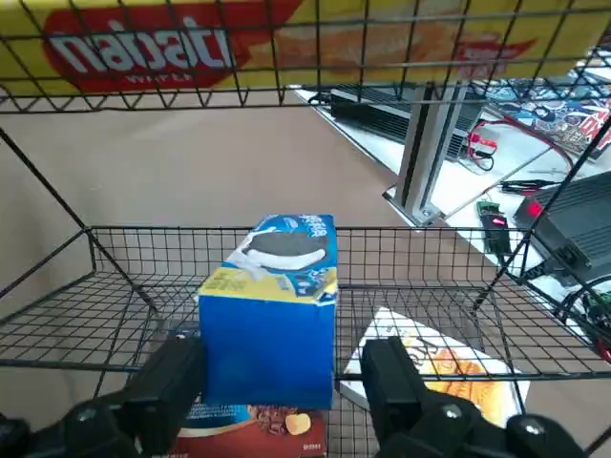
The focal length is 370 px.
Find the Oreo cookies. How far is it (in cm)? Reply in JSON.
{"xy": [272, 316], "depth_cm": 14.9}
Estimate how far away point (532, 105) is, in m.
0.662
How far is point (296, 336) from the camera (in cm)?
15.0
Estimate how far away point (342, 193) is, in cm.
56.9
